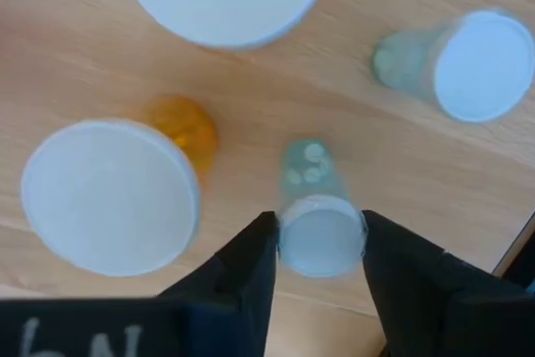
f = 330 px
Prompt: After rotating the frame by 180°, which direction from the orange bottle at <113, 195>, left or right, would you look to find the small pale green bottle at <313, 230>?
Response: Left

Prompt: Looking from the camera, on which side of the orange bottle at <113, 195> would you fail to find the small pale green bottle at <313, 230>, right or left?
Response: Left

